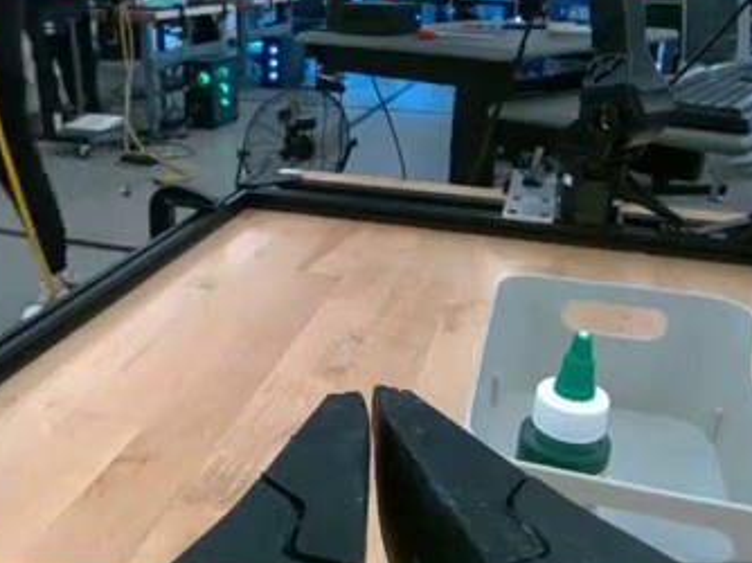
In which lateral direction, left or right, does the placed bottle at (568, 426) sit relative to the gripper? right
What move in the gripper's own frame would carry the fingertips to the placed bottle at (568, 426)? 3.7 inches right / 3.6 inches down / 5.7 inches forward
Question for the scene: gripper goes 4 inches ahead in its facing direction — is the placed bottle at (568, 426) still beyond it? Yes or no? yes
